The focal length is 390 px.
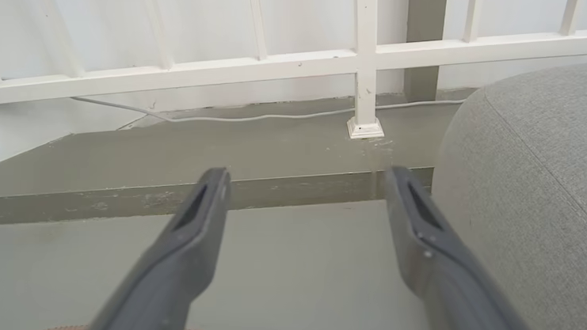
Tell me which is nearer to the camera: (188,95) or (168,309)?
(168,309)

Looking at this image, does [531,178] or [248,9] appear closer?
[531,178]

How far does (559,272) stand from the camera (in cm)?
28.4

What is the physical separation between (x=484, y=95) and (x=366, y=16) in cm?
33.4

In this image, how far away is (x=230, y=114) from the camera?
1.007 metres

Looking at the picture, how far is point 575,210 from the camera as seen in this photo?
289 millimetres

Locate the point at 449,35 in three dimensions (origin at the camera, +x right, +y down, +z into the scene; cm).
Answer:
(37.3, -31.1, 91.8)

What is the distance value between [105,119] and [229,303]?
65.7cm

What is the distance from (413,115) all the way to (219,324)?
0.610 meters

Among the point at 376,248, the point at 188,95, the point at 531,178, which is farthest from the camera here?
the point at 188,95

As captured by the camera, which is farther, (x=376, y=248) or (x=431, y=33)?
(x=431, y=33)

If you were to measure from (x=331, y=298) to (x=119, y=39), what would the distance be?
0.811 meters

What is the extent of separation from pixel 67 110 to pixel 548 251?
1035 mm

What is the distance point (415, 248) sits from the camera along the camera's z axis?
8.1 cm

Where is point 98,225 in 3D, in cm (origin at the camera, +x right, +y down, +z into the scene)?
(-40.4, 12.5, 80.3)

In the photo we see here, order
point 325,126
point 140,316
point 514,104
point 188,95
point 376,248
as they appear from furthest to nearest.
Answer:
point 188,95 → point 325,126 → point 376,248 → point 514,104 → point 140,316

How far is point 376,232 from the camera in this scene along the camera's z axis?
2.332 feet

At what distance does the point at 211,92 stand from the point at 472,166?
781 mm

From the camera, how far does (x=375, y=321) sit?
568mm

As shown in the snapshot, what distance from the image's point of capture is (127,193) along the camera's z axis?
781 millimetres

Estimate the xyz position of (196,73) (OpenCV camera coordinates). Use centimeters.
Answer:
(-19.5, -18.1, 76.6)

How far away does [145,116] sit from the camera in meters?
1.043

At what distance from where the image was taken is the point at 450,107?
0.925 metres
